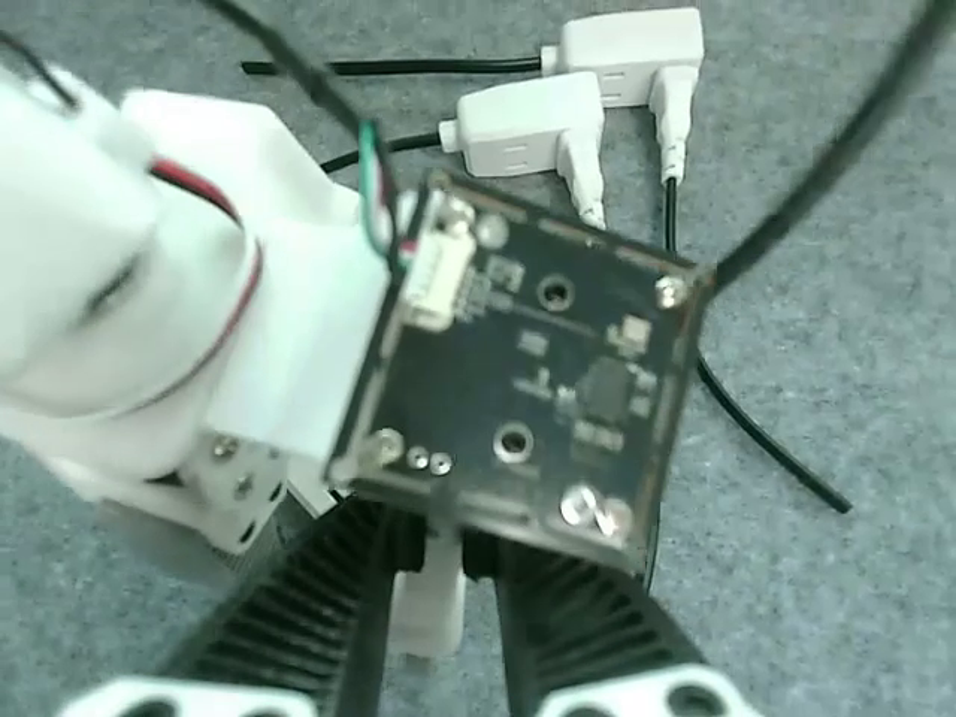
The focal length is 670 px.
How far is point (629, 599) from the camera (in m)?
0.09
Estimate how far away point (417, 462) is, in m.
0.08
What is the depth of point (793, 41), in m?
0.26
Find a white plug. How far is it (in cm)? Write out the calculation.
Pixel: (532, 126)
Opposite edges: (444, 150), (598, 150)
Span in the image = 598 - 444 = 154 px
Real span ≈ 5.4 cm
Depth = focal length · real span / span in the image = 670 · 5.4 / 154 = 23.5 cm
